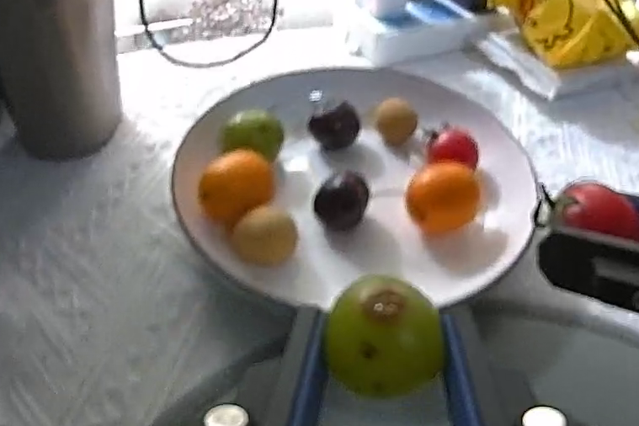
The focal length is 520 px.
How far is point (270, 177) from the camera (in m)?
0.23
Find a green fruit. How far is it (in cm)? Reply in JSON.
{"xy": [382, 335], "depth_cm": 10.4}
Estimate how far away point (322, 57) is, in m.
0.38
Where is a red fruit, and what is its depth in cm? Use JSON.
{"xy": [588, 205], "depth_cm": 14.7}
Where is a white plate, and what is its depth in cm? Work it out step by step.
Position in the image: (452, 266)
Edges: (173, 190), (536, 187)
Size in the image = √((536 - 173)² + (190 - 187)²) = 363 px
Actual size ≈ 17.4 cm
Distance from the camera = focal length × actual size / size in the image = 520 × 17.4 / 363 = 24.9 cm
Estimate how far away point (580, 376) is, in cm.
20.1
